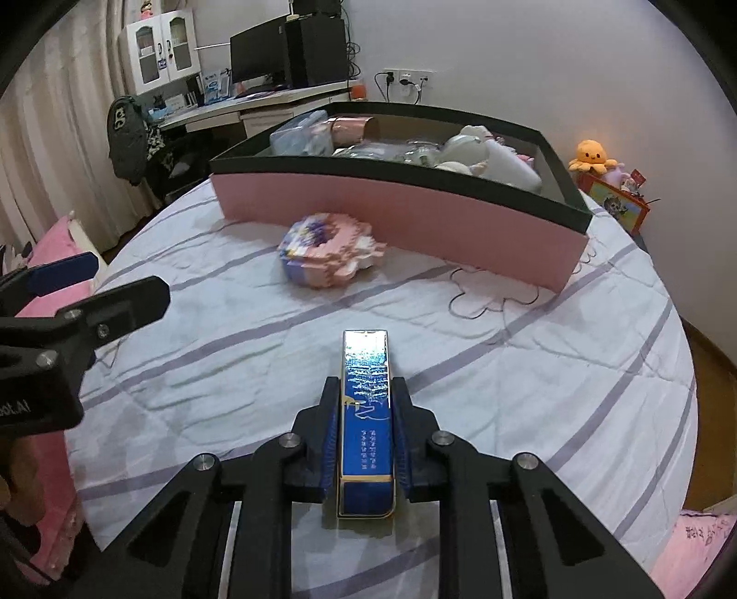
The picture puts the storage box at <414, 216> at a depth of 0.161 metres.
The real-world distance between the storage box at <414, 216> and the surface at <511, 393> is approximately 0.112 metres.
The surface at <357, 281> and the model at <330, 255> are 0.024 metres apart.
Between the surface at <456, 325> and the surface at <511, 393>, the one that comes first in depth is the surface at <511, 393>.
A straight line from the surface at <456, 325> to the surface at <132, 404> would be 0.182 metres long.
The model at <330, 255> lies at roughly 0.149 metres from the camera.
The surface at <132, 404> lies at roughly 0.112 metres from the camera.
